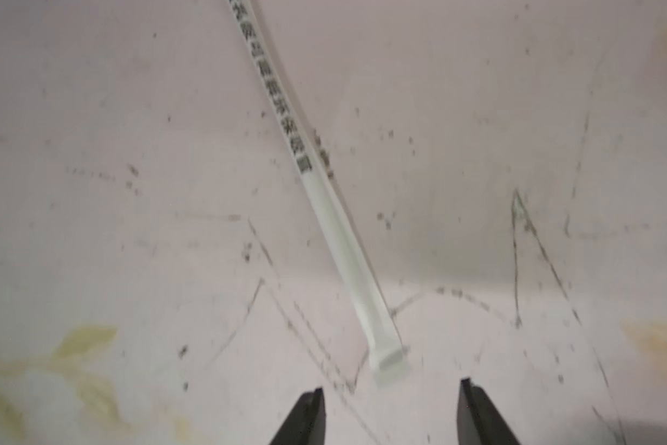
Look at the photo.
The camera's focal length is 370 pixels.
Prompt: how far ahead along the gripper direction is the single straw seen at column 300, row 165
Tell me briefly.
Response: About 76 mm.

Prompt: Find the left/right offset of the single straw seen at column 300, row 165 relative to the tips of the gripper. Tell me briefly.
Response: Looks like 37 mm to the left.

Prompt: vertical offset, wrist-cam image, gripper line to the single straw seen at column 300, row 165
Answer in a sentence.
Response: It's 35 mm up.

